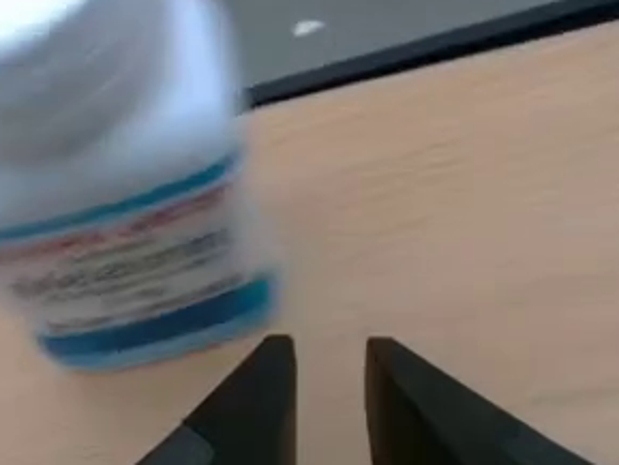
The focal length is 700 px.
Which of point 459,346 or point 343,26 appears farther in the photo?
point 343,26

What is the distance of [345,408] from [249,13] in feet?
4.590

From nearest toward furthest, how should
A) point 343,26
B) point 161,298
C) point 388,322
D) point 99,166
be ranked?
point 99,166
point 161,298
point 388,322
point 343,26

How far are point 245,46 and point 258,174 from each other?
1.293 metres

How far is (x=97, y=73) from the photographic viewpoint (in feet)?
0.244

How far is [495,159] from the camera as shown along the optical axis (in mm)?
151

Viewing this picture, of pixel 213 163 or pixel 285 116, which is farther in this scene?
pixel 285 116

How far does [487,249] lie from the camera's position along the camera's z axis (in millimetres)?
140

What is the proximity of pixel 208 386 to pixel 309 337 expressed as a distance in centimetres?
2.1

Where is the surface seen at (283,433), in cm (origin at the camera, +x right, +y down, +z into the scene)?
(-0.3, 2.3, 7.7)

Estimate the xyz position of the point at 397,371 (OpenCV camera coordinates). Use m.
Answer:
(0.011, 0.018, 0.091)

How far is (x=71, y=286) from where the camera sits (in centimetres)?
10.0

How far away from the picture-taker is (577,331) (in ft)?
0.429

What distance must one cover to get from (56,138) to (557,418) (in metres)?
0.095

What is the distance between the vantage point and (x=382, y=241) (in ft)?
0.469

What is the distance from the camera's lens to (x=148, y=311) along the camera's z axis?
11.4 centimetres

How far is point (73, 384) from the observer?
13.0 centimetres

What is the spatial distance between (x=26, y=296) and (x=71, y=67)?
0.144 ft

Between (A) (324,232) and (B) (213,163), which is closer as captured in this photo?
(B) (213,163)

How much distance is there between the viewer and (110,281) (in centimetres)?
10.2

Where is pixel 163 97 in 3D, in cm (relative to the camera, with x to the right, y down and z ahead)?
(-1.7, -1.6, 8.2)

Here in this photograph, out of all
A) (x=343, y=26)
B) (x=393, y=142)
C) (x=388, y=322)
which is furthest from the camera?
(x=343, y=26)

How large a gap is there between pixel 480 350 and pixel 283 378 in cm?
5.4
